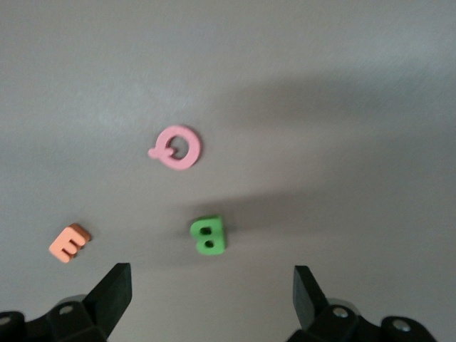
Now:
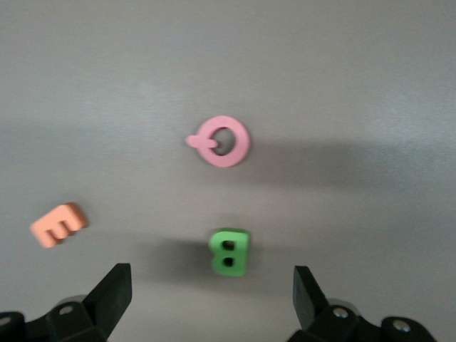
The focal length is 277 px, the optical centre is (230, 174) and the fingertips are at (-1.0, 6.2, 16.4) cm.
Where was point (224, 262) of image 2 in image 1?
[206, 245]
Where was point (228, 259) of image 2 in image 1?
[208, 242]
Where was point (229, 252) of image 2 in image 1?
[208, 236]
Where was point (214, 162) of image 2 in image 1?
[175, 167]
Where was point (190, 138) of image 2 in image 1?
[151, 151]
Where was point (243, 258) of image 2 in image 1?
[221, 238]
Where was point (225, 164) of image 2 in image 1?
[184, 166]
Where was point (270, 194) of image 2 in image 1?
[230, 182]
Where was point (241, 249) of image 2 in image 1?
[217, 231]
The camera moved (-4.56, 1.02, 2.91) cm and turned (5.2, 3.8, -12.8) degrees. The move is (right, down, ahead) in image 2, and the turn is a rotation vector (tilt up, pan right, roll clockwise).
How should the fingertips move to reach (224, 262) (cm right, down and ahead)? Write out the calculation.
In image 1: (206, 245)
Lens distortion: small
Without the rotation = (206, 245) rotated by (-5.2, -3.8, 12.8) degrees = (168, 264)
Shift in x = 168 - 224 = -56 px
Pixels from centre = 168 - 230 = -62 px
Depth = (focal length × move right - pixels from centre × move ahead) / shift = (277 × (-4.56) - (-62) × 2.91) / (-56) = (-1263.12 - (-180.42)) / (-56) = -1082.7 / (-56) = 19.3 cm
Right of the camera = (x - centre x) × depth / focal length = (224 - 230) × 19.3 / 277 = -0.4 cm
Down from the camera = (y - centre y) × depth / focal length = (262 - 174) × 19.3 / 277 = 6.1 cm
Offset = (right, down, depth) - fingertips = (-0.4, 6.1, 19.3) - (-1.0, 6.2, 16.4) = (0.6, -0.1, 2.9) cm
Between the fingers? no
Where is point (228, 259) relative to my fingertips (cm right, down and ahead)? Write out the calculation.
In image 1: (208, 242)
Lens distortion: small
Without the rotation = (208, 242) rotated by (-5.2, -3.8, 12.8) degrees = (171, 261)
Shift in x = 171 - 228 = -57 px
Pixels from centre = 171 - 230 = -59 px
Depth = (focal length × move right - pixels from centre × move ahead) / shift = (277 × (-4.56) - (-59) × 2.91) / (-57) = (-1263.12 - (-171.69)) / (-57) = -1091.43 / (-57) = 19.1 cm
Right of the camera = (x - centre x) × depth / focal length = (228 - 230) × 19.1 / 277 = -0.1 cm
Down from the camera = (y - centre y) × depth / focal length = (259 - 174) × 19.1 / 277 = 5.9 cm
Offset = (right, down, depth) - fingertips = (-0.1, 5.9, 19.1) - (-1.0, 6.2, 16.4) = (0.9, -0.3, 2.7) cm
Between the fingers? no
